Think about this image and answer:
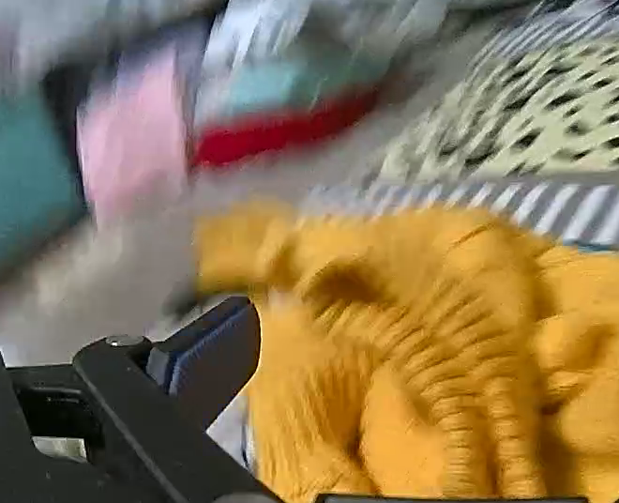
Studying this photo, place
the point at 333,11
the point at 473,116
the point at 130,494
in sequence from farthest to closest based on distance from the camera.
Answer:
the point at 333,11 > the point at 473,116 > the point at 130,494

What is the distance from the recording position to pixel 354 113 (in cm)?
77.7

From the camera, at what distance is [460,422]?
208 mm

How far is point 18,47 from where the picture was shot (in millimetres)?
1562

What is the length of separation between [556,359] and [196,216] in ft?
1.744

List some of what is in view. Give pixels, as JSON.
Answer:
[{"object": "sweater", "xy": [459, 356]}]

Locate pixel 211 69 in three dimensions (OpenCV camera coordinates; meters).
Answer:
(-0.114, -0.198, 0.760)

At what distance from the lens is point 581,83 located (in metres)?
0.561

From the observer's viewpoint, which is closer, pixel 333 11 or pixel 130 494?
pixel 130 494

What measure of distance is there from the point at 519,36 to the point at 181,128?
41.3 centimetres

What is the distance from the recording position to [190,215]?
732 mm

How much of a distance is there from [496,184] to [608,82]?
0.161 metres

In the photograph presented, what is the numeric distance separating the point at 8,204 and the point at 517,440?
1.349 metres

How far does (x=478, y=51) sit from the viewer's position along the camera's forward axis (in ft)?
2.562

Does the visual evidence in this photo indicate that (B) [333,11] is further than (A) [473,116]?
Yes

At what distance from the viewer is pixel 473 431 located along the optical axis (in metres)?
0.207

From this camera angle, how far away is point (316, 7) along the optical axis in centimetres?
74.0

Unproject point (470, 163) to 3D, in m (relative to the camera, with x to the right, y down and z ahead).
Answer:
(0.122, -0.067, 0.521)
